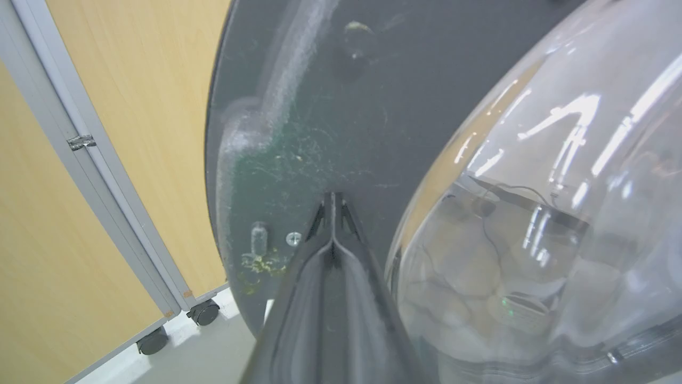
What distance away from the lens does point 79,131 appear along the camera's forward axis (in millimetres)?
400

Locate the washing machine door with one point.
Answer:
(298,117)

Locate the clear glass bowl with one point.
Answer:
(533, 213)

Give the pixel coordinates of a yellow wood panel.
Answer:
(106, 133)
